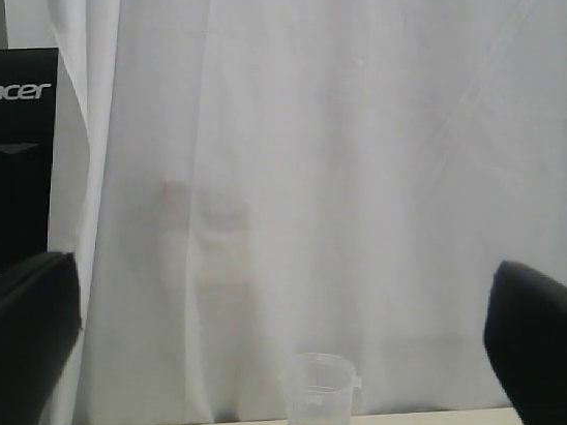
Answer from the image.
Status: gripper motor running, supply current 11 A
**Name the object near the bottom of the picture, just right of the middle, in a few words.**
a clear cup-like container

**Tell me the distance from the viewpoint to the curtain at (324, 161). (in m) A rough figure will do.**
0.69 meters.

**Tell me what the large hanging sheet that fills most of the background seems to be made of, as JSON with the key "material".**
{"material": "fabric"}

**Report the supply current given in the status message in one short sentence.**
The supply current is 11 A.

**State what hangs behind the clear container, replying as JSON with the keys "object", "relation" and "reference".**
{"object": "white curtain", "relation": "behind", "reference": "clear container"}

